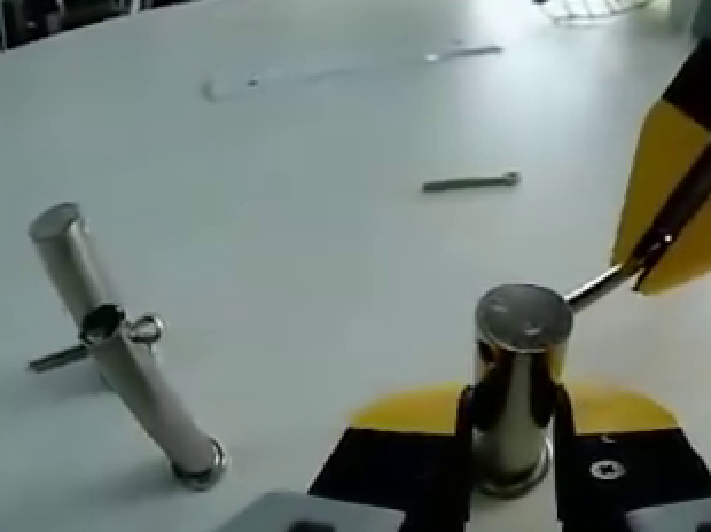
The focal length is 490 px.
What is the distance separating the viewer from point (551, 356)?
9.0cm

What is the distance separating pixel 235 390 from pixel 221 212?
110 millimetres

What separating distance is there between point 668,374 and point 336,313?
12.3cm

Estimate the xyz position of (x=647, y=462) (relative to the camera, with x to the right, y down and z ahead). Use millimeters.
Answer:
(45, 35, 66)

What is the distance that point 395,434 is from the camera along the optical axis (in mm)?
89

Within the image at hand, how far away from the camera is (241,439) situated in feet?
0.484

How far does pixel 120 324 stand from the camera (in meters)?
0.100

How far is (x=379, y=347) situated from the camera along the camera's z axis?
0.172m

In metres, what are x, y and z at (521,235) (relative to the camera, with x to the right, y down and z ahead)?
(0.075, -0.013, 0.211)

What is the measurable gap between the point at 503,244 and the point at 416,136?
117 millimetres

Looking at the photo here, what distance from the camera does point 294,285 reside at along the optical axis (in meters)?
0.201

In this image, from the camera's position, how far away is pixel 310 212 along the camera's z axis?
23.9 cm

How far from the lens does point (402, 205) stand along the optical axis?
23.7cm

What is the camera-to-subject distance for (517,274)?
7.58 inches

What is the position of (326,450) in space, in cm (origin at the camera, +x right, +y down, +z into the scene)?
(-1.2, 5.6, 14.3)

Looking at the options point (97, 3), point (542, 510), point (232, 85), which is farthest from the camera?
point (97, 3)

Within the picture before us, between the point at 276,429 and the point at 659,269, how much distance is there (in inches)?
4.81

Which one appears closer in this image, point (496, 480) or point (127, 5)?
point (496, 480)

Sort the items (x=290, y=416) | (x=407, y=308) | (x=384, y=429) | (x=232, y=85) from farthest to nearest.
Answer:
(x=232, y=85) → (x=407, y=308) → (x=290, y=416) → (x=384, y=429)

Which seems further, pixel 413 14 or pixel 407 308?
pixel 413 14

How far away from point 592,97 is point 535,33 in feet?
0.689

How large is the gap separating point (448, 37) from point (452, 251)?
1.189 feet

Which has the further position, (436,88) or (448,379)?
(436,88)
